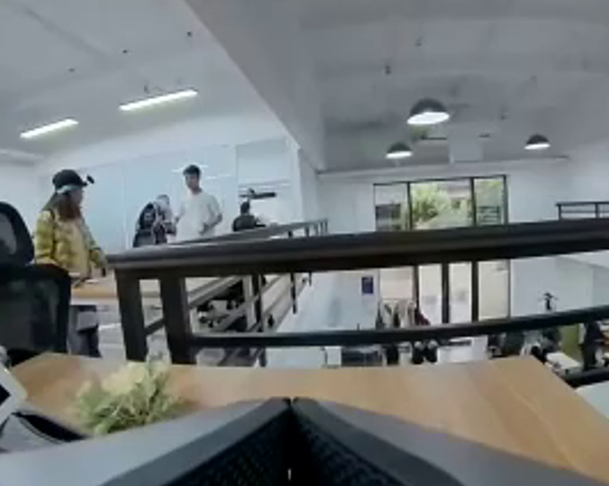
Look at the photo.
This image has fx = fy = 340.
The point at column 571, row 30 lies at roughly 393.2 centimeters from the camera.
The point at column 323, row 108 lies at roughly 650.1 centimeters from the camera.
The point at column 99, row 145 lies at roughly 551.1 centimeters from the camera.
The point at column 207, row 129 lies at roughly 545.5 centimeters from the camera.
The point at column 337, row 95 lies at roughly 620.7 centimeters from the camera.
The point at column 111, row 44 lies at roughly 402.2 centimeters from the camera.
